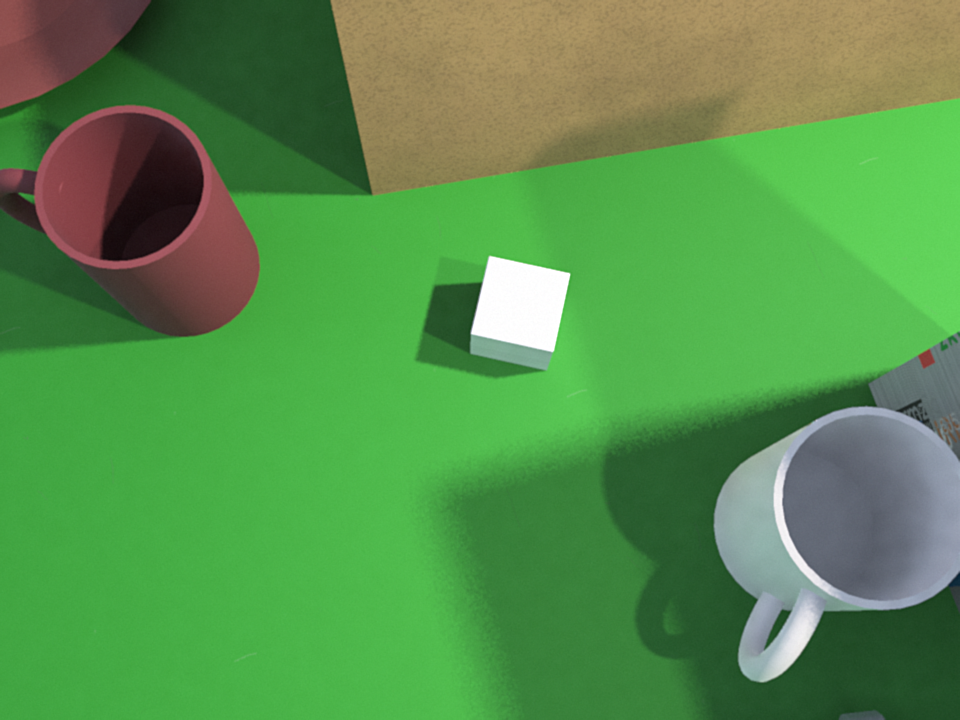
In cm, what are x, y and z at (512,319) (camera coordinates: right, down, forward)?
(1.4, -1.8, 45.5)

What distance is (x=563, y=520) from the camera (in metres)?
0.471

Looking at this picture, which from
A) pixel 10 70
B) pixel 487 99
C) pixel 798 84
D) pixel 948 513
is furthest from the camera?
pixel 10 70

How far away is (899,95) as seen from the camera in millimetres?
508

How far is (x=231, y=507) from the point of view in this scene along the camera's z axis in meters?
0.470

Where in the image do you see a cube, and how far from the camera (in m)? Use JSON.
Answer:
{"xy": [518, 313], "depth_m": 0.456}

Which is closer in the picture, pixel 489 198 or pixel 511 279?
pixel 511 279

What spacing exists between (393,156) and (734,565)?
236mm

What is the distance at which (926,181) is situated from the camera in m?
0.514

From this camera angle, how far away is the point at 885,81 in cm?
48.9

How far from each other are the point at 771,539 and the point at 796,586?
23mm

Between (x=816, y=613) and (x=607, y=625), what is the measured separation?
0.105m

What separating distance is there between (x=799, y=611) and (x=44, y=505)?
327mm

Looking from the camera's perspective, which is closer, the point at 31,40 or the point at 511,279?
the point at 511,279

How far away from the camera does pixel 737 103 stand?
0.483 meters

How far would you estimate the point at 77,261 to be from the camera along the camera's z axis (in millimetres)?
398

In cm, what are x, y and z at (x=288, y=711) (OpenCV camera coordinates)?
(-8.3, 15.2, 44.9)

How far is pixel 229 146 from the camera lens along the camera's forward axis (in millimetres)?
513
